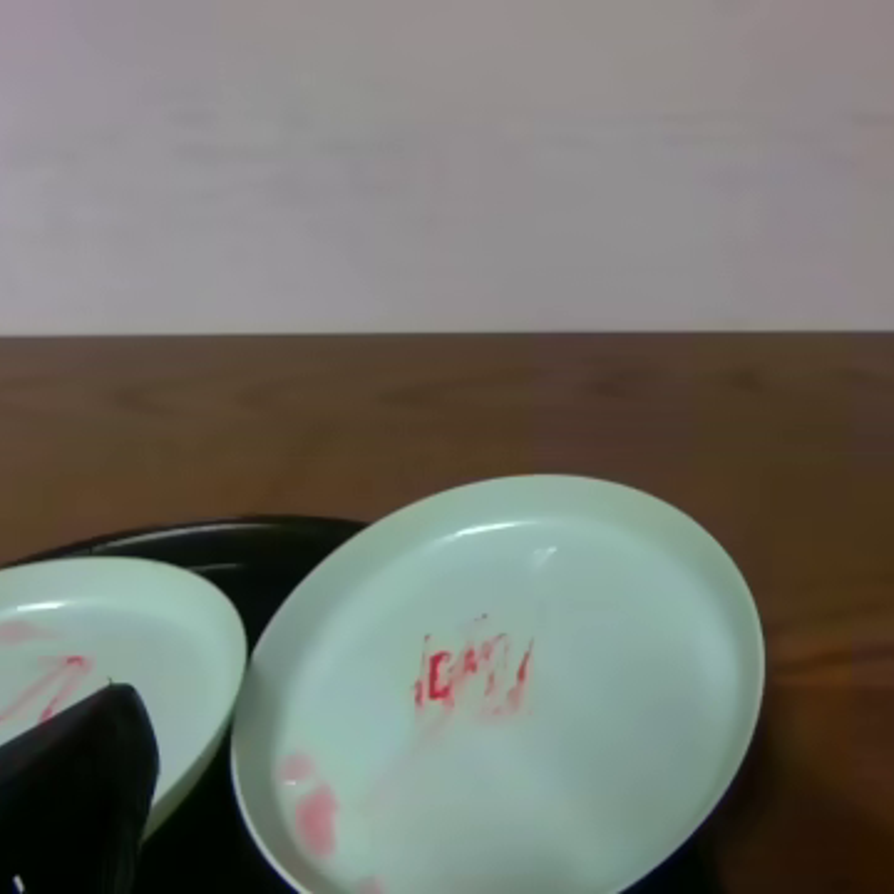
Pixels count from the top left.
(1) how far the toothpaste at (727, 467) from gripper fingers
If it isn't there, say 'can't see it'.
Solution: can't see it
